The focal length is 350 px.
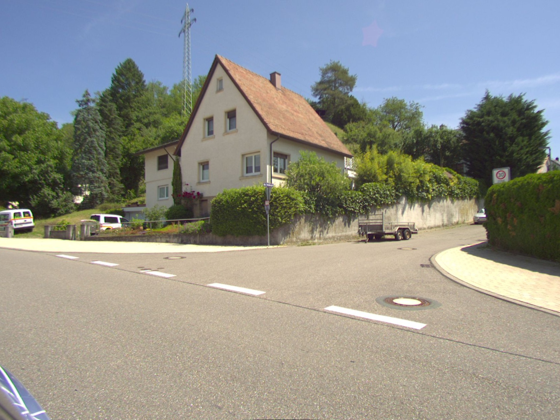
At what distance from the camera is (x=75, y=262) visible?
11.5 metres

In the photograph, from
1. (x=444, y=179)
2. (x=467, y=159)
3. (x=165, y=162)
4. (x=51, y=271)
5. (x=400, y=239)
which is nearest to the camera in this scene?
(x=51, y=271)

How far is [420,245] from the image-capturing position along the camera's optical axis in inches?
611

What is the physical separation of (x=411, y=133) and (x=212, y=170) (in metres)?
26.3

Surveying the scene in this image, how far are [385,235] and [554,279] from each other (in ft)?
37.6

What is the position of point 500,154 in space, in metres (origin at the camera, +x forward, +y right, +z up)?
(31.12, 19.94, 4.88)

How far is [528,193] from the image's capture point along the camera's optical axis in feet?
32.3

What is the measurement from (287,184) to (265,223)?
3.38 meters

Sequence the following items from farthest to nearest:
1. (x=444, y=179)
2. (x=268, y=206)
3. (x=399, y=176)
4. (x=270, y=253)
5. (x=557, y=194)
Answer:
(x=444, y=179) → (x=399, y=176) → (x=268, y=206) → (x=270, y=253) → (x=557, y=194)

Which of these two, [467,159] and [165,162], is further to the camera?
[467,159]

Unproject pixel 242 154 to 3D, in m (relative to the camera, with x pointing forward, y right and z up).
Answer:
(20.32, -2.17, 3.13)

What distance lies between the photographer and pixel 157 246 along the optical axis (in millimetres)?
16711

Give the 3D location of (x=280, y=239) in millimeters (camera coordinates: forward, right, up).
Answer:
(16787, 34, -1401)

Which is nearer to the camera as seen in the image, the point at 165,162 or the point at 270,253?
the point at 270,253

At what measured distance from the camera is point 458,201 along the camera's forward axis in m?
28.7

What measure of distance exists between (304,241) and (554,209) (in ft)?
35.1

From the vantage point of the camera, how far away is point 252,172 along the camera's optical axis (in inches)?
788

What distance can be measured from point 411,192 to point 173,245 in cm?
1607

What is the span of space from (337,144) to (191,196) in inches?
423

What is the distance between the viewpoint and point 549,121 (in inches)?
1287

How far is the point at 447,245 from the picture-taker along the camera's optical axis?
50.1ft

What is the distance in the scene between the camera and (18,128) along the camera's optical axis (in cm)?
3589

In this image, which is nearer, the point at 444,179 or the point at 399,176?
the point at 399,176
